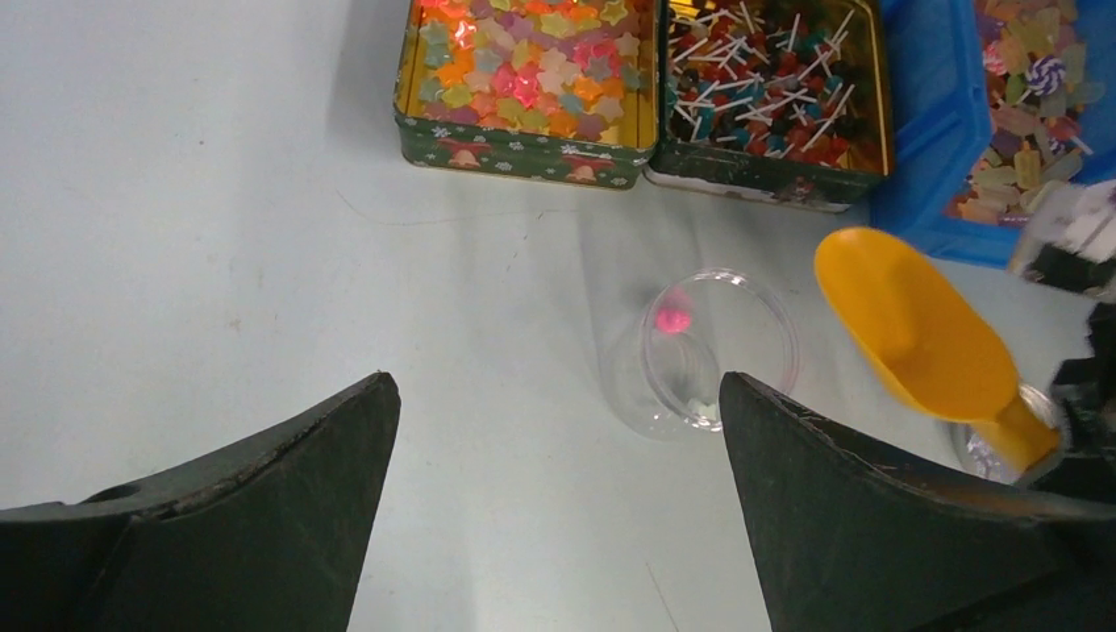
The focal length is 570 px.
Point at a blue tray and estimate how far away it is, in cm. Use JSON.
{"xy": [940, 102], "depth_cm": 37.2}
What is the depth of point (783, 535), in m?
0.105
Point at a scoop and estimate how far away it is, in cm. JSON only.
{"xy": [936, 352], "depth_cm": 30.1}
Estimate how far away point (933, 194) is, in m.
0.369
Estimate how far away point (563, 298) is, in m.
0.388
